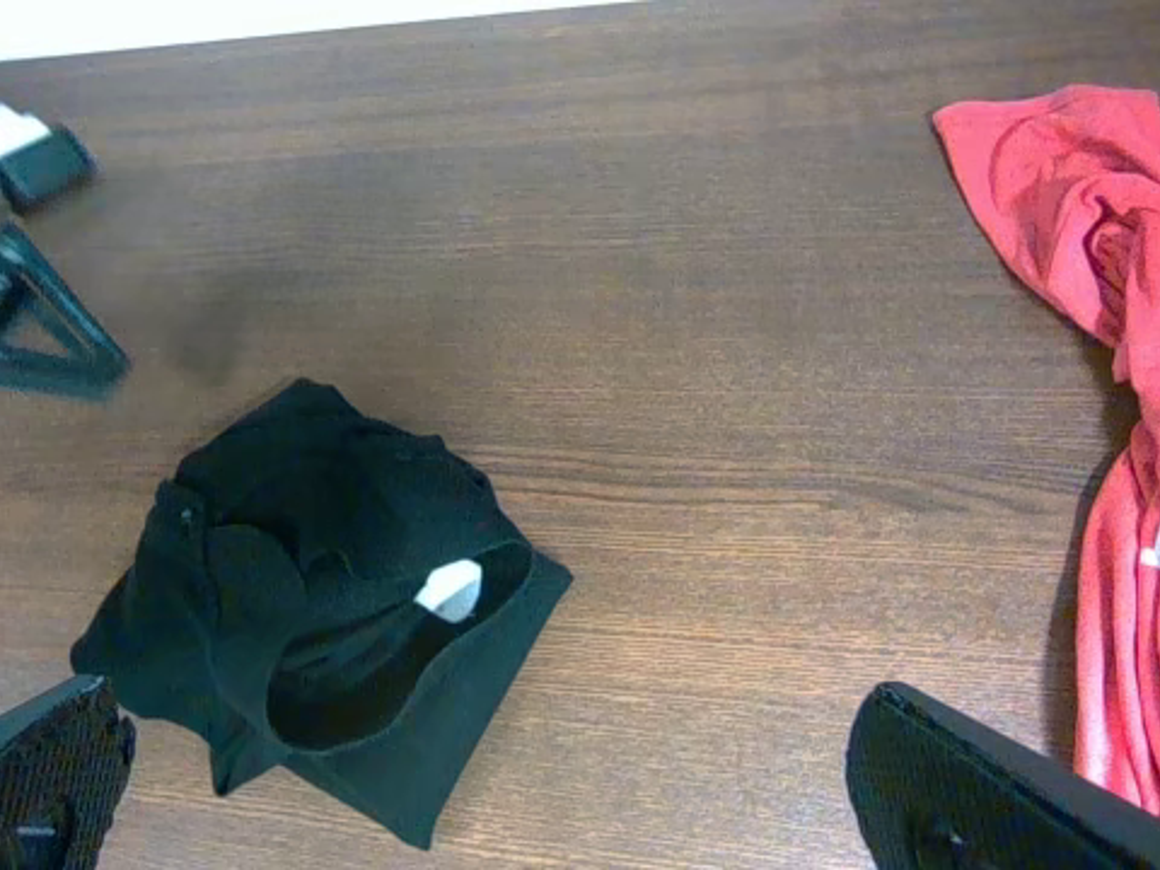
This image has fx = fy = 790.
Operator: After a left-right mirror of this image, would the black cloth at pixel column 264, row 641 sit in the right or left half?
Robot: right
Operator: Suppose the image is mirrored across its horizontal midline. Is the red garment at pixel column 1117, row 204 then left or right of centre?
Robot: right
